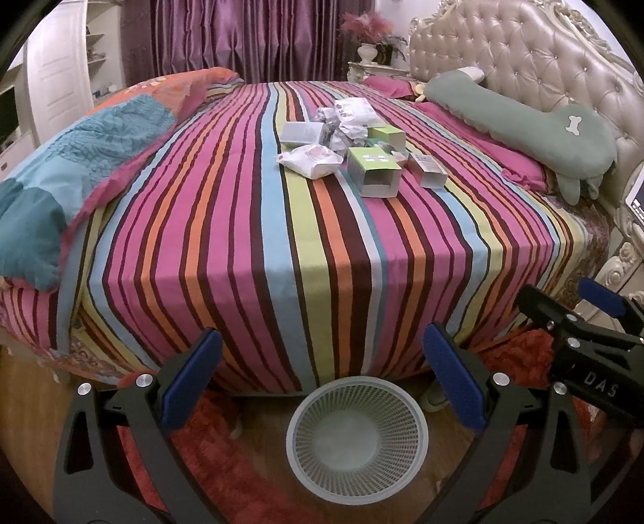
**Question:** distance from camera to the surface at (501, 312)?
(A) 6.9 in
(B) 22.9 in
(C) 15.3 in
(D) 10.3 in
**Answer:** (C)

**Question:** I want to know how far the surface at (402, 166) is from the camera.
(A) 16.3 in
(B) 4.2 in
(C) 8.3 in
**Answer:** (A)

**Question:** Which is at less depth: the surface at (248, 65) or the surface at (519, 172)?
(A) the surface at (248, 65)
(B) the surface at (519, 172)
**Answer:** (B)

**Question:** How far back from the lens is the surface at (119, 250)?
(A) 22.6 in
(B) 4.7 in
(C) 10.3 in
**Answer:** (C)

